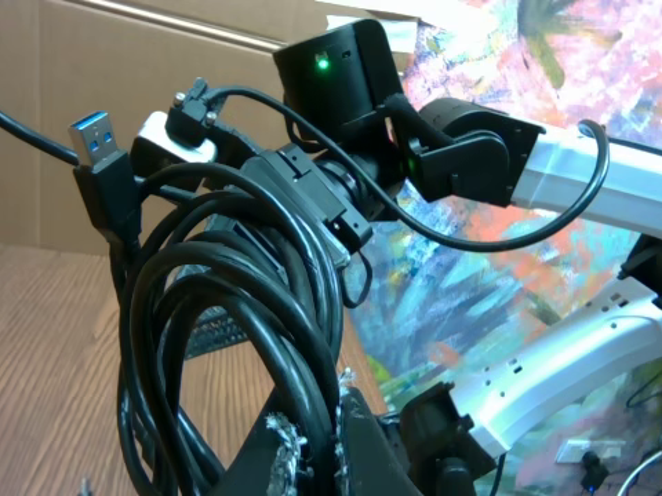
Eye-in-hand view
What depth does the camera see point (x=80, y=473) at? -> 0.449 m
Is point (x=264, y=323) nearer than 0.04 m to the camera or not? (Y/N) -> N
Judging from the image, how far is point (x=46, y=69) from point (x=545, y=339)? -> 0.796 m
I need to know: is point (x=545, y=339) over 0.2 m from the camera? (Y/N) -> Y
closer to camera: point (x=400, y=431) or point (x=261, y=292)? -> Point (x=261, y=292)
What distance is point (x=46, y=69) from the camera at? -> 0.697 m
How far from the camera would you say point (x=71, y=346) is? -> 0.608 m
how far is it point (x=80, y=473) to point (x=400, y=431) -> 0.328 m
